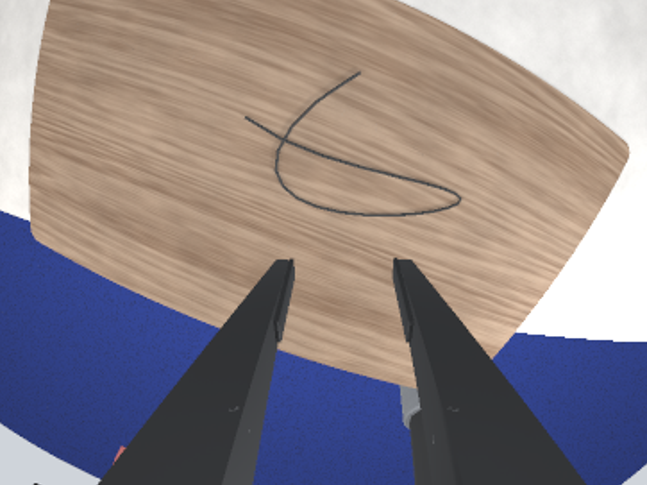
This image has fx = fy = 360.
<question>Approach-axis distance from fingertips to the point at column 352, row 101, please. Roughly is fine.</question>
<answer>around 214mm</answer>
<question>Along the tool's pointing axis, how far past the tip is the point at column 551, row 18? Roughly is fine.</question>
<answer>around 206mm</answer>
<question>Tell me how to nudge the arm so it's aiming right at the point at column 551, row 18. Roughly is fine.</question>
<answer>right: 204mm, up: 147mm</answer>
<question>Does the ray from the fingers go within 23mm of the point at column 352, row 101?</question>
<answer>no</answer>
